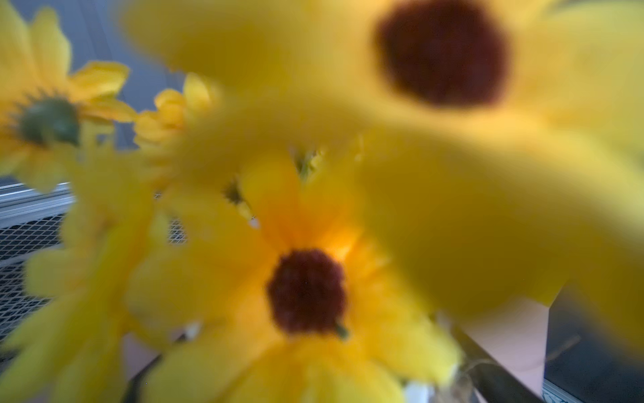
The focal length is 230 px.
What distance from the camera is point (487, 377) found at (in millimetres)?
66

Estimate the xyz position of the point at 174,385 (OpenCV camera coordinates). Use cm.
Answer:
(-4.0, 4.7, 6.1)

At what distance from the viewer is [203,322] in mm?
63

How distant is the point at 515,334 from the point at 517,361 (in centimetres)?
2.1

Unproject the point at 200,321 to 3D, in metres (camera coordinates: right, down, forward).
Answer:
(-0.034, 0.032, 0.063)

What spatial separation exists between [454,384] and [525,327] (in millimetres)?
130

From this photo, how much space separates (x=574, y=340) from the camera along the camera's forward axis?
46.9cm

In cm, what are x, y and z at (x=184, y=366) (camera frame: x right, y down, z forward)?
(-3.9, 4.4, 6.4)

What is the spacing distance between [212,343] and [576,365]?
769 mm

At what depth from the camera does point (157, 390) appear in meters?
0.060

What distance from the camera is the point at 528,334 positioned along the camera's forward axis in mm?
156

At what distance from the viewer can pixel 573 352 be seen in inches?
18.75

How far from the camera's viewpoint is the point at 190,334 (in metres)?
0.065

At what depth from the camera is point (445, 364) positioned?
0.208 ft

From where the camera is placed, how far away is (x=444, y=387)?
7.9 centimetres
